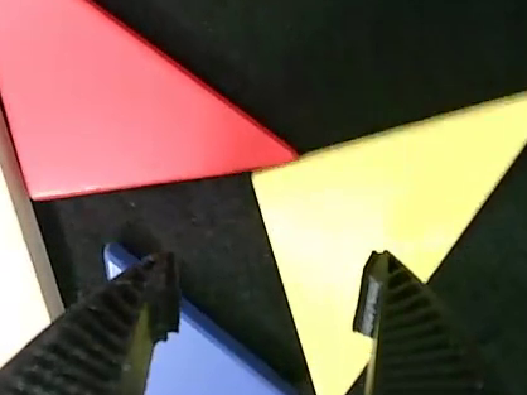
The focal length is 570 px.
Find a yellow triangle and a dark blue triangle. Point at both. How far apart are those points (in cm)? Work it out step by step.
Yellow triangle: pixel (386, 203), depth ≈ 14.5 cm
Dark blue triangle: pixel (212, 365), depth ≈ 15.7 cm
Offset across the image ≈ 6.2 cm
Depth offset = 15.7 - 14.5 = 1.2 cm
Straight-line distance = √(offset across the image² + depth offset²) = √(6.2² + 1.2²) = 6.3 cm
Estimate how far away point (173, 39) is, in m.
0.14
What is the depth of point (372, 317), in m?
0.12
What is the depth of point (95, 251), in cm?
16.0
